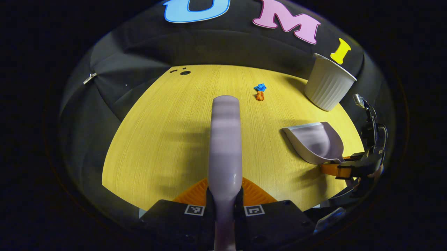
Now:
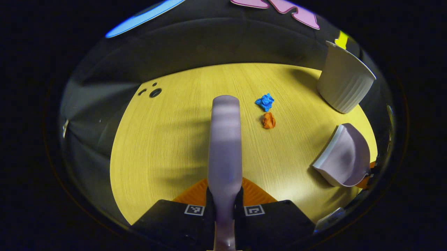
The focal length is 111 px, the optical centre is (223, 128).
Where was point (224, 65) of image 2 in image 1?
[238, 66]
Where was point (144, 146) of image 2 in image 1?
[170, 99]
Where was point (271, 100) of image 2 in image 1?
[264, 87]
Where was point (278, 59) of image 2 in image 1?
[278, 68]
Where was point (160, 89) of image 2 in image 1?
[188, 71]
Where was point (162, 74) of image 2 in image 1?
[191, 63]
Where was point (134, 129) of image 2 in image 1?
[163, 90]
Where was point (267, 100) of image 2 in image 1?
[261, 86]
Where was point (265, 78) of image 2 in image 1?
[265, 78]
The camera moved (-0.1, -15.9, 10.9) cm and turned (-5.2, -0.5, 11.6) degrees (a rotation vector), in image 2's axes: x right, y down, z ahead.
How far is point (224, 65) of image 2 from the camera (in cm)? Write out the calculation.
Match in image 1: (238, 66)
Lens distortion: too large to triangulate
Depth by eye ≈ 38.8 cm
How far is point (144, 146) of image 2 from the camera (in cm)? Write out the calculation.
Match in image 1: (170, 99)
Lens distortion: too large to triangulate
Depth by eye ≈ 23.2 cm
